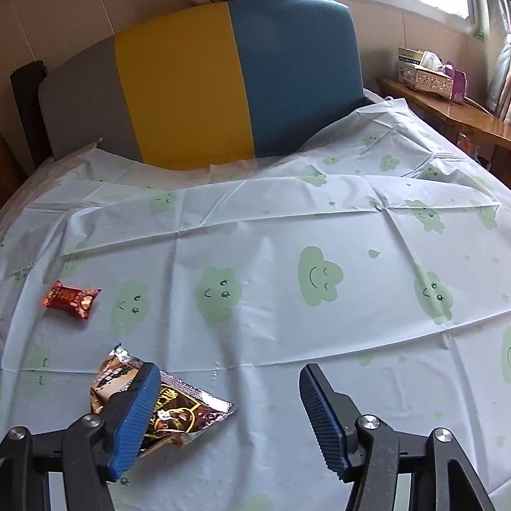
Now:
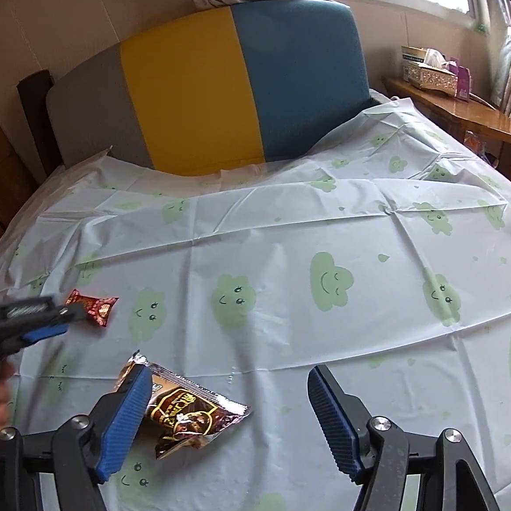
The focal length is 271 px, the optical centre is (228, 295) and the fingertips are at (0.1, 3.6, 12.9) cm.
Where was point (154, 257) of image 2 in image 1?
[139, 249]
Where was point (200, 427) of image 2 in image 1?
[182, 425]
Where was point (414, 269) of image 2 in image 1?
[405, 265]
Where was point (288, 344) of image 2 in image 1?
[275, 339]
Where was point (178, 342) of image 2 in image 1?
[161, 336]
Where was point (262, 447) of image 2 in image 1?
[247, 445]
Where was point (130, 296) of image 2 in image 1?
[113, 288]
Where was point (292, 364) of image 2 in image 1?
[279, 360]
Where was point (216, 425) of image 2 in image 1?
[199, 422]
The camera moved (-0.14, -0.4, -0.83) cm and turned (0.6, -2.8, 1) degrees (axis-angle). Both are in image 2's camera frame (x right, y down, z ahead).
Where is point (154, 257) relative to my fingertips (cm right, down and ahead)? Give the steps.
Same point in image 1: (139, 249)
Lens distortion: small
Without the rotation = (139, 249) rotated by (-0.6, 2.8, -1) degrees = (153, 254)
Disparity in y = 254 - 257 = -3 px, too small to triangulate
Estimated depth ≈ 32.6 cm
Right of the camera ≈ -9.2 cm
Down from the camera ≈ -4.7 cm
Offset = (right, down, depth) - fingertips = (-9.2, -4.7, 32.6) - (0.1, 3.6, 12.9) = (-9.3, -8.3, 19.7) cm
Between the fingers? no
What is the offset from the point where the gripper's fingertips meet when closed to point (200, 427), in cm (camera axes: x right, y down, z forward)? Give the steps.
Same point in image 1: (182, 425)
Lens distortion: too large to triangulate
Estimated depth ≈ 17.6 cm
Right of the camera ≈ -2.1 cm
Down from the camera ≈ 9.4 cm
Offset = (right, down, depth) - fingertips = (-2.1, 9.4, 17.6) - (0.1, 3.6, 12.9) = (-2.2, 5.8, 4.7) cm
Between the fingers? no
